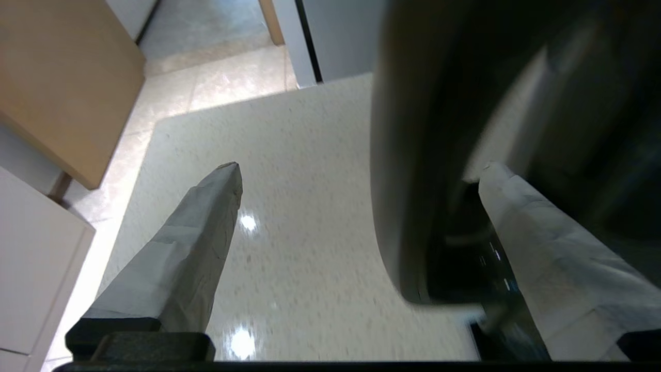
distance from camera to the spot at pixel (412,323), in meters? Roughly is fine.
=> 0.2 m.
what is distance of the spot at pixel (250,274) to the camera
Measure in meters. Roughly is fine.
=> Approximately 0.3 m.
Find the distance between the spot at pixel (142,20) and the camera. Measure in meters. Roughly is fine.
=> It's about 2.8 m away.
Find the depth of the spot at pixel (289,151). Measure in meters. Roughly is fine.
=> Approximately 0.3 m.
